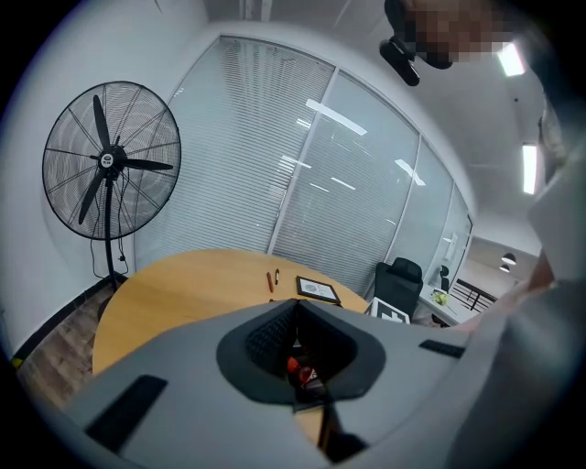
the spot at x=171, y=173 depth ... 575 millimeters
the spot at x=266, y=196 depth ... 873 millimeters
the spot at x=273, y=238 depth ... 936 millimeters
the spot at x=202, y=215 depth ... 810 millimeters
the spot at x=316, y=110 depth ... 792 millimeters
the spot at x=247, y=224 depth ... 888 millimeters
